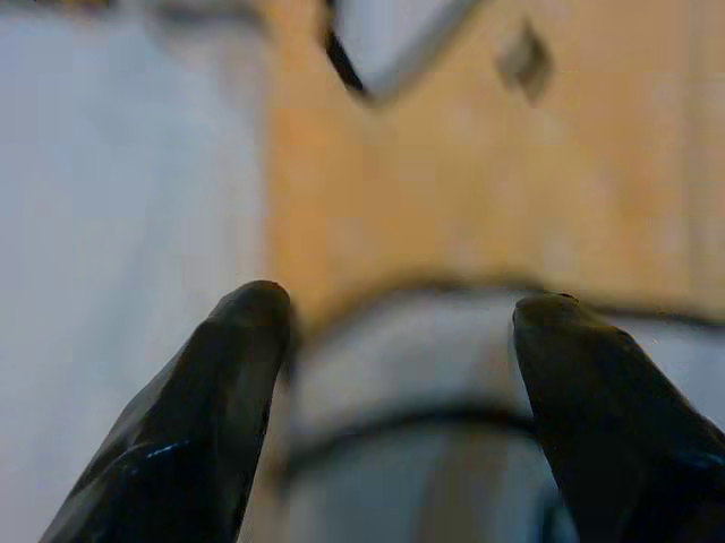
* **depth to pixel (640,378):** 6.6 centimeters
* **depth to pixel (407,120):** 12.8 centimeters
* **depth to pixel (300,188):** 11.9 centimeters
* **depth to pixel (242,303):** 9.7 centimeters
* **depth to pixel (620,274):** 11.5 centimeters
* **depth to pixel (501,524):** 9.6 centimeters
